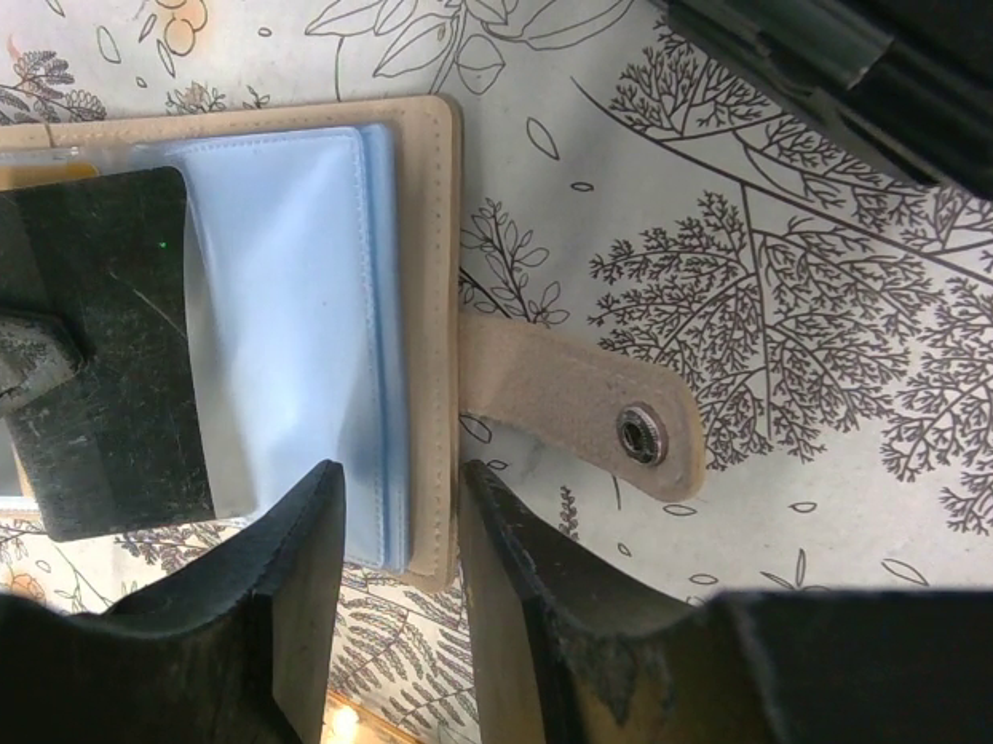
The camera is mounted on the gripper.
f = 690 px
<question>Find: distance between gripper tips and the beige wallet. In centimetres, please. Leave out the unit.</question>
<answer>3.2</answer>
